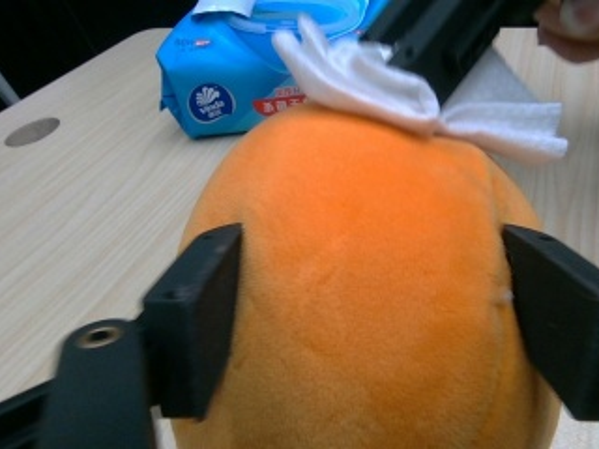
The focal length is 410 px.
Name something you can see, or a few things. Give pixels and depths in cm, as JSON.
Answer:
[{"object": "orange plush", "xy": [358, 309], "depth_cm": 7.6}]

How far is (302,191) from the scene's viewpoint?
87 millimetres

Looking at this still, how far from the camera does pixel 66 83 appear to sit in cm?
48.4

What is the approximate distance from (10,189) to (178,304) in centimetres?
34.2

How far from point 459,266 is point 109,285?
212 millimetres

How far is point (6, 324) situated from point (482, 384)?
25.2cm

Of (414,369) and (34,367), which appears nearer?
(414,369)

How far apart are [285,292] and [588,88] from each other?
312 mm

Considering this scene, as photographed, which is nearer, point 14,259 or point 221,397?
point 221,397

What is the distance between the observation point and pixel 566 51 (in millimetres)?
171

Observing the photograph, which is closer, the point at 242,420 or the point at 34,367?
the point at 242,420

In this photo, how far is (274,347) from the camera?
0.078 metres

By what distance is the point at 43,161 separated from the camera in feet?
1.175

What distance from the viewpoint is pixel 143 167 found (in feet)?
1.050

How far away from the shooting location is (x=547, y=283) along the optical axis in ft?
0.238

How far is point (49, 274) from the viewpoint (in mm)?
256

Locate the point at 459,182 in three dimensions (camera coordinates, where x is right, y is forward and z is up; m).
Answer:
(0.036, 0.087, 0.009)

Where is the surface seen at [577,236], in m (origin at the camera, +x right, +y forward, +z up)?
(0.140, 0.192, -0.006)
